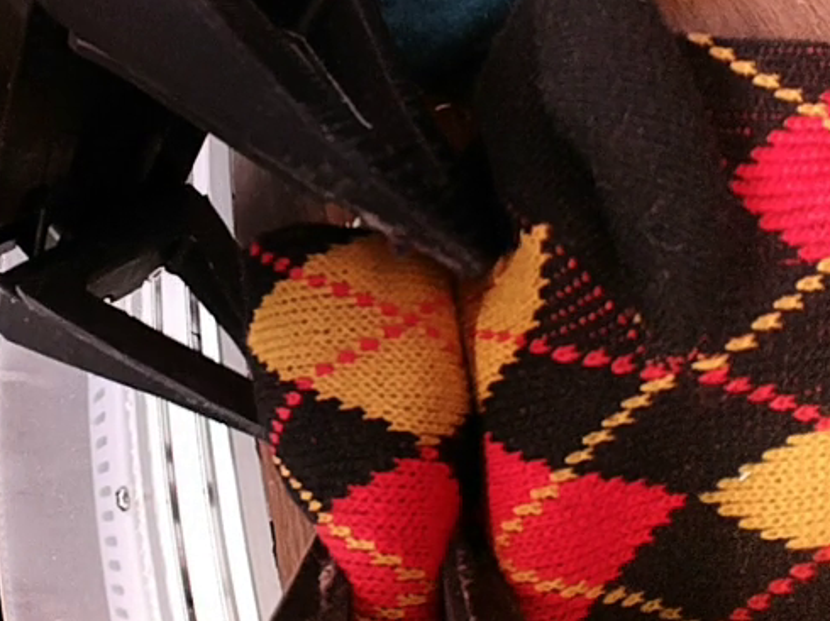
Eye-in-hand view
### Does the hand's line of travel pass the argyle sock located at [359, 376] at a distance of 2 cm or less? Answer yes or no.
no

